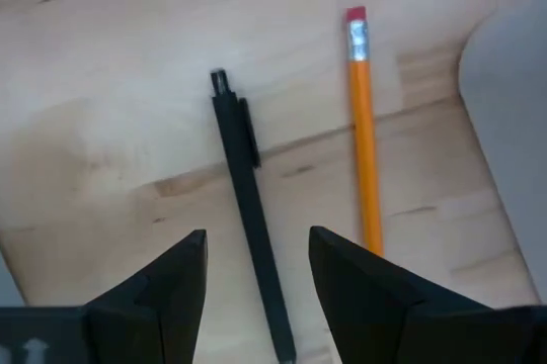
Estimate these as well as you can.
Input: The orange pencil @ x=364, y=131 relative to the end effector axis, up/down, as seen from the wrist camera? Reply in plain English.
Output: The orange pencil @ x=364, y=131 is 3.0 centimetres up.
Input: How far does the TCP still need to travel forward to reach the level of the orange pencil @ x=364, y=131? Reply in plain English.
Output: Around 3.7 centimetres forward.
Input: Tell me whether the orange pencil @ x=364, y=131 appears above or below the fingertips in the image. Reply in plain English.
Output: The orange pencil @ x=364, y=131 appears above the fingertips in the image.
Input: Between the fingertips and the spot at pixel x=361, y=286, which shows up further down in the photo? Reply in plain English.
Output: In the photo, the spot at pixel x=361, y=286 appears further down.
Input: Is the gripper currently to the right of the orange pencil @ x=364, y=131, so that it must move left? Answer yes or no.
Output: No
